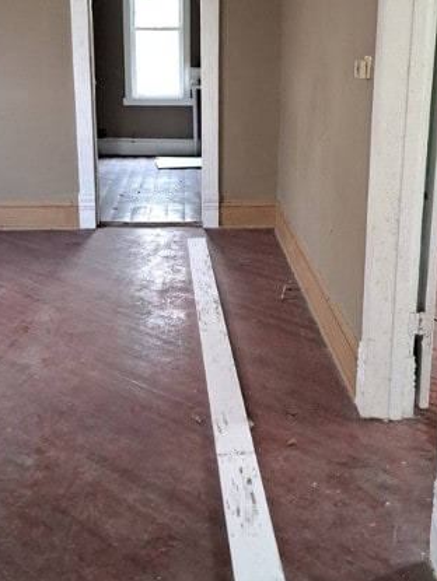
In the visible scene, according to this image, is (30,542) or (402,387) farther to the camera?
(402,387)

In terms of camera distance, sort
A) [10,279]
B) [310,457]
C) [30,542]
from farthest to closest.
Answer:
[10,279] → [310,457] → [30,542]

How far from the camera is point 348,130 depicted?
346cm

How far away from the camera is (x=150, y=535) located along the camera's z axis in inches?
98.3

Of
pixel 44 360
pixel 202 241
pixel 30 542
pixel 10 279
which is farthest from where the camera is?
pixel 202 241

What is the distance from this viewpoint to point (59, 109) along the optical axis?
235 inches

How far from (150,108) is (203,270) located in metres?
5.29

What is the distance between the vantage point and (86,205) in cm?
617

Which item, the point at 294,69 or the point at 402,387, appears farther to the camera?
the point at 294,69

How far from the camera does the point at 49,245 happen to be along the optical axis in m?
5.76

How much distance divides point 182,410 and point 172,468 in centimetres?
45

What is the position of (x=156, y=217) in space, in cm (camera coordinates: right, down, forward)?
(-56, -66, 656)

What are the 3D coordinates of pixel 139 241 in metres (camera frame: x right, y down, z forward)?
(-0.63, -0.40, 5.89)

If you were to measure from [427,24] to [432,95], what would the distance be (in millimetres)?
289

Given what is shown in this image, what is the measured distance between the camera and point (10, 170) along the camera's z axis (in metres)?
6.09

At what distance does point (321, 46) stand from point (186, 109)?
5989mm

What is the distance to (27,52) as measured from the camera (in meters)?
5.81

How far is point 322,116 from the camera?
13.3 ft

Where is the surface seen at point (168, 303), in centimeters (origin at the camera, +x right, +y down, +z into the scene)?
(-31, 7, 457)

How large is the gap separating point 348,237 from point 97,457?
4.96ft

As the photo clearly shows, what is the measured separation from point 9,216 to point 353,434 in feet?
13.3

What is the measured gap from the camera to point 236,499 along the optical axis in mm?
2677

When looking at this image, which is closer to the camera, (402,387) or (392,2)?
(392,2)
